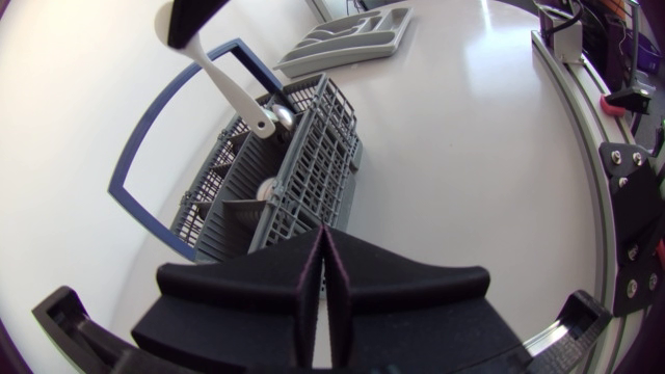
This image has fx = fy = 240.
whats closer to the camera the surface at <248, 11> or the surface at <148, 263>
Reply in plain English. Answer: I'd say the surface at <148, 263>.
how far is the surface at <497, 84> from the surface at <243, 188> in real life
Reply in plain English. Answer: ~37.0 cm
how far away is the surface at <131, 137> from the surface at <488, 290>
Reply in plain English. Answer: I'd say 30.9 cm.
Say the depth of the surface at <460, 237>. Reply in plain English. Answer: Estimated at 18.4 cm.
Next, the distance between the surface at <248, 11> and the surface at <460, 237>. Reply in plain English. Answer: Around 106.9 cm, point to point.
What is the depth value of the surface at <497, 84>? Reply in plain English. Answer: Maybe 26.1 cm.
